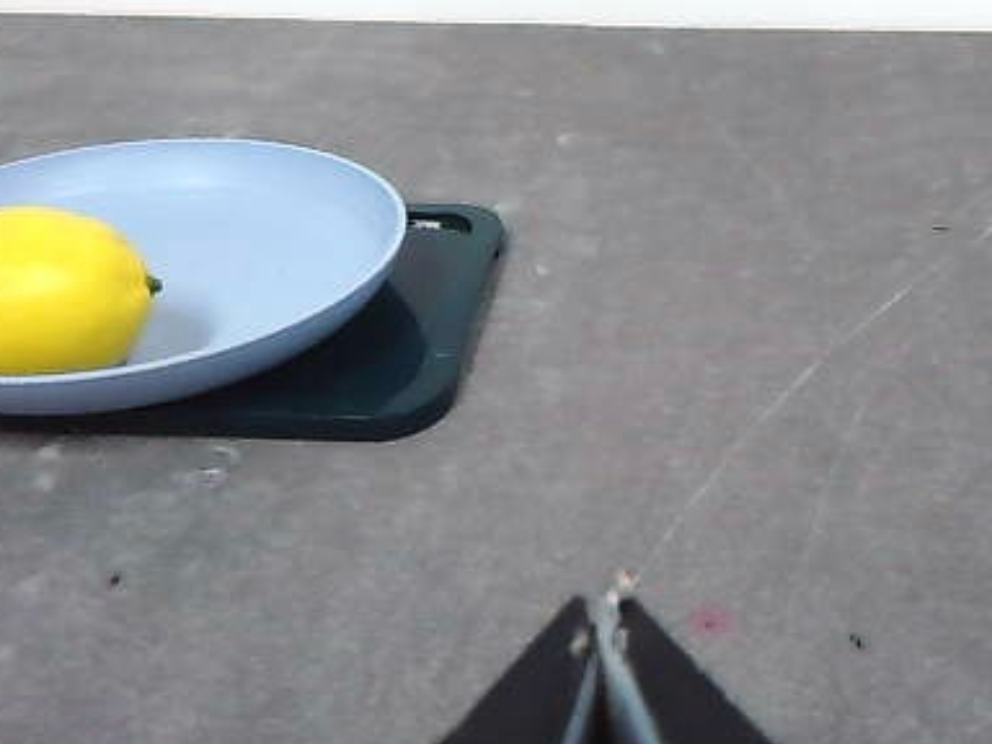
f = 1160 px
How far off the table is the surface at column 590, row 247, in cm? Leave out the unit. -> 0.0
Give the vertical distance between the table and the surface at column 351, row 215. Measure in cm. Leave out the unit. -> 2.1
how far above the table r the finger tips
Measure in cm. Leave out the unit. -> 12.0
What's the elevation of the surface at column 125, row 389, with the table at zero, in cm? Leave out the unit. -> 2.2
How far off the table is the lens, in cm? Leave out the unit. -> 21.4
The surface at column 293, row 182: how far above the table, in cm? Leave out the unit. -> 2.2
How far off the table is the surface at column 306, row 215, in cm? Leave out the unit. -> 1.5
